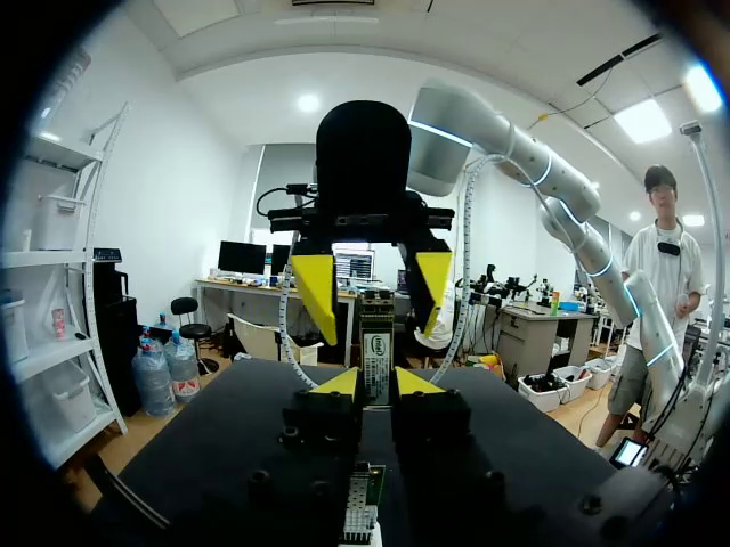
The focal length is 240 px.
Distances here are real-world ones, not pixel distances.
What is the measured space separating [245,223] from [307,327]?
63.81 inches

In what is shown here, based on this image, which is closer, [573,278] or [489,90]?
[489,90]

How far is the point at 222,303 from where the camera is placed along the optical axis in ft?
8.886

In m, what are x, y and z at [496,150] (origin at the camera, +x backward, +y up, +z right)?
(-0.284, 0.188, 0.177)

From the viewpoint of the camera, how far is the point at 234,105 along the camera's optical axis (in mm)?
1697

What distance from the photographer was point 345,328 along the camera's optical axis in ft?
7.567

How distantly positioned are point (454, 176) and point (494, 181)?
334.5 centimetres

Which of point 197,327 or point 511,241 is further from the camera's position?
point 511,241

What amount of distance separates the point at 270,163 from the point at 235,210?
80.9cm

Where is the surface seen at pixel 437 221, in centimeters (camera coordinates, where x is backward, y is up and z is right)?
(-17.8, 4.4, 4.7)

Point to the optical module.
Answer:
[376,348]

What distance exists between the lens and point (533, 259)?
301.3 centimetres

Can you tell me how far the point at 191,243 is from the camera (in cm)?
198.5

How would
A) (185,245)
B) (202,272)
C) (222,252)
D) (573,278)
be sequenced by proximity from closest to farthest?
(185,245)
(202,272)
(222,252)
(573,278)

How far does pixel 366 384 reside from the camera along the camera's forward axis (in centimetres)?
10.8

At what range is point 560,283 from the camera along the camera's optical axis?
306.5cm

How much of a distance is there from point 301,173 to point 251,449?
318.3 cm

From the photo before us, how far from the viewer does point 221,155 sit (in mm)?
2238
